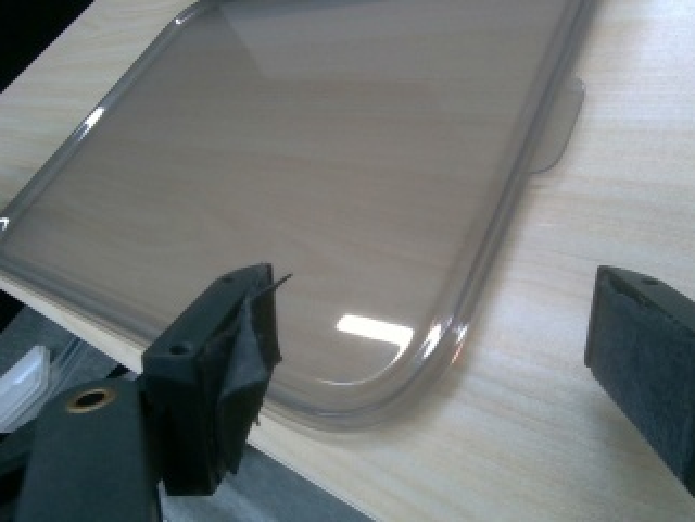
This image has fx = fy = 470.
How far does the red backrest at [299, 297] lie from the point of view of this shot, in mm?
This photo doesn't show any red backrest.

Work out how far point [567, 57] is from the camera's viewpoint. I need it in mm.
Approximately 201 mm.

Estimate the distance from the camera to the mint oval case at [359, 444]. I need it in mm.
I don't see the mint oval case anywhere in the frame.

